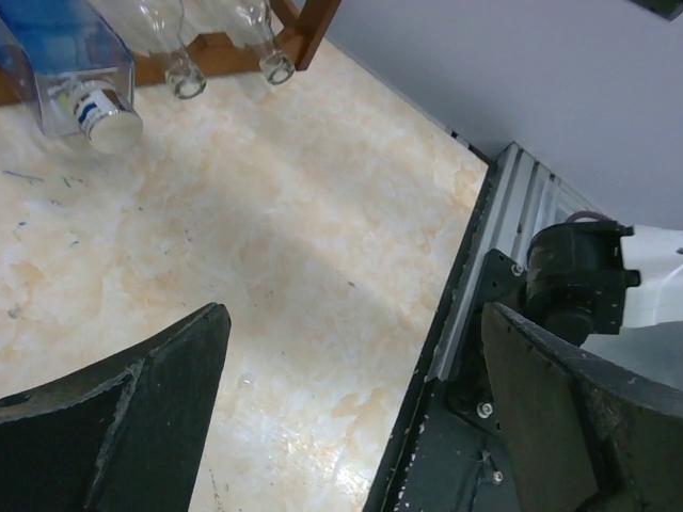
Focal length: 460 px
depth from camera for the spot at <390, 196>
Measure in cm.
49
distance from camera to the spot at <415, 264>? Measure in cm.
46
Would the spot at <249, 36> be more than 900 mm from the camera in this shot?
no
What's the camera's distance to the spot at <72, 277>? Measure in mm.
313
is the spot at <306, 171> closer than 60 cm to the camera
yes
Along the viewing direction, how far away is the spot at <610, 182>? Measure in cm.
63
